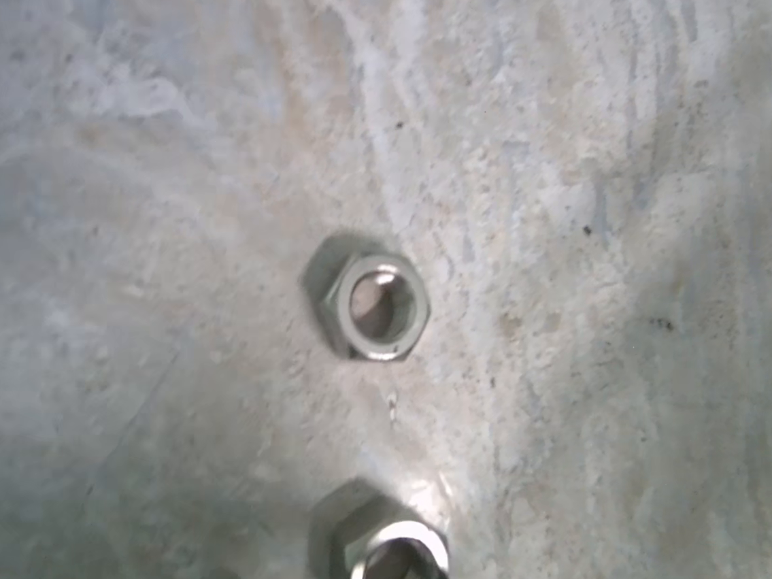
- Can you estimate how wide the silver nut @ (375, 309) actually is? (in centimetres) Digits only.
= 2
- Depth estimate for the silver nut @ (375, 309), please. (in centimetres) Digits only.
= 10
